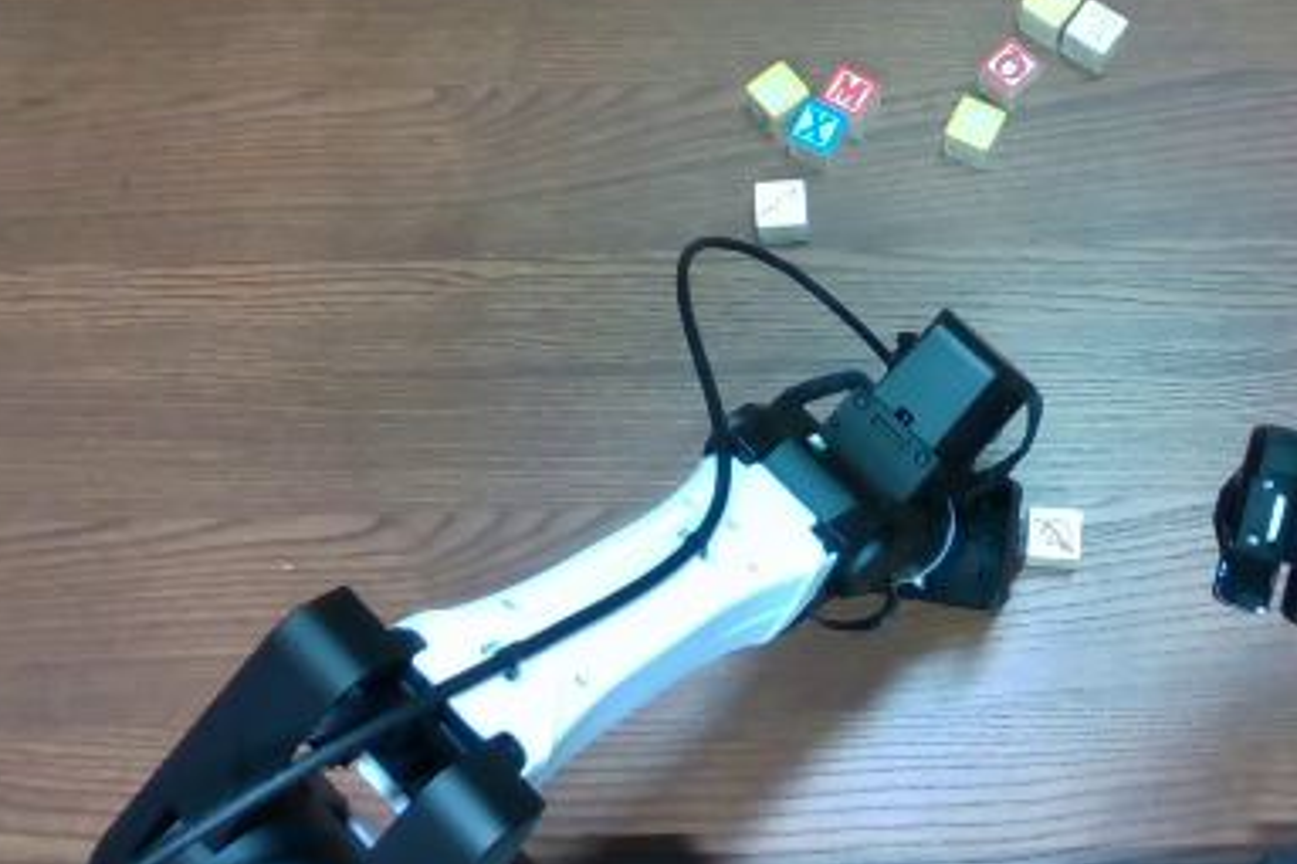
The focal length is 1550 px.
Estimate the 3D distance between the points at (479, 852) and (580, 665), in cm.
7.6
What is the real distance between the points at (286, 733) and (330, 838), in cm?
4.9
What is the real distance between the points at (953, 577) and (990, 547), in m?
0.024
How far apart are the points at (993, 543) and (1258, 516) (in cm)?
22.5
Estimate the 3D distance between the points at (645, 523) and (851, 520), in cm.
8.9
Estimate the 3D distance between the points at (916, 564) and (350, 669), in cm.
33.6
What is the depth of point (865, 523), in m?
0.598
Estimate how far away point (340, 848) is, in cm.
46.3
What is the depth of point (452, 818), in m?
0.420
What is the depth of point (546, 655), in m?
0.477
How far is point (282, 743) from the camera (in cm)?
43.5
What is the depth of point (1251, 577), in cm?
55.8
